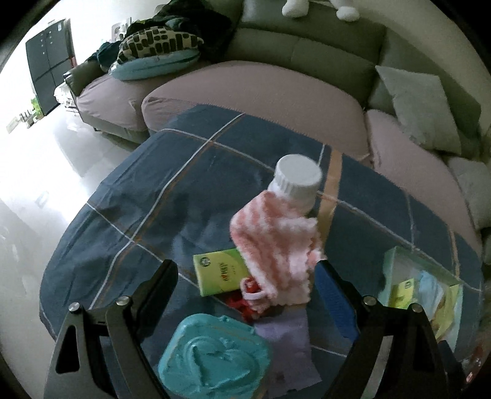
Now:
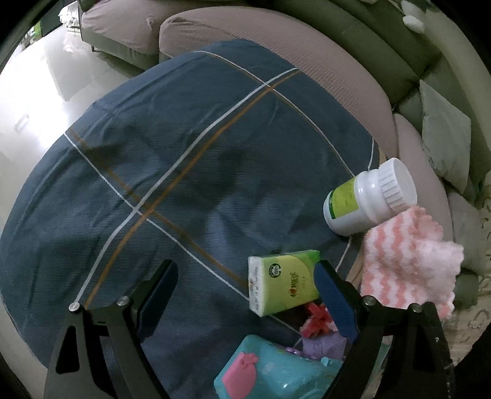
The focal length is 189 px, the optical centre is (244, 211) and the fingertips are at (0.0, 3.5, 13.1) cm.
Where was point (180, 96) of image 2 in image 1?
[149, 169]
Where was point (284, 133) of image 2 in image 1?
[220, 172]
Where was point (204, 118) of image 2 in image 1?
[164, 180]
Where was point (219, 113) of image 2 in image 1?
[173, 174]
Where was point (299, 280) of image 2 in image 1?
[228, 268]
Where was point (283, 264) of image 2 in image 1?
[211, 257]
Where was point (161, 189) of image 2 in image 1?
[144, 226]
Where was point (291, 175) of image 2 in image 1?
[226, 200]
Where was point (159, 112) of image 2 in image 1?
[138, 182]
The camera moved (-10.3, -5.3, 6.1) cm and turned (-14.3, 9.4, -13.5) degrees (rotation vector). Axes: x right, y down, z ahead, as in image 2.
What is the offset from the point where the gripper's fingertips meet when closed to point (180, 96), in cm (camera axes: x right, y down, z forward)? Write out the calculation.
Match in image 1: (149, 169)
Lens distortion: too large to triangulate
Depth by eye ≈ 15.8 cm
Right of the camera ≈ -6.5 cm
Down from the camera ≈ -11.6 cm
Offset = (right, down, depth) - fingertips = (-6.5, -11.6, 15.8) - (0.0, 3.5, 13.1) = (-6.5, -15.1, 2.7) cm
Is that point where the fingertips would close? no
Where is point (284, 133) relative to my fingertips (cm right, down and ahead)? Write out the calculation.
Match in image 1: (220, 172)
Lens distortion: small
With the camera's turn undone = (220, 172) rotated by (14.3, -9.4, 13.5) degrees = (201, 108)
Parallax in x = 201 - 284 = -83 px
Pixels from centre = 201 - 244 = -43 px
Depth = (focal length · move right - pixels from centre · move ahead) / parallax = (189 · (-10.3) - (-43) · 6.1) / (-83) = (-1946.7 - (-262.3)) / (-83) = -1684.4 / (-83) = 20.3 cm
Right of the camera ≈ 4.7 cm
Down from the camera ≈ -9.2 cm
Offset = (right, down, depth) - fingertips = (4.7, -9.2, 20.3) - (0.0, 3.5, 13.1) = (4.7, -12.7, 7.2) cm
Is that point where the fingertips would close? no
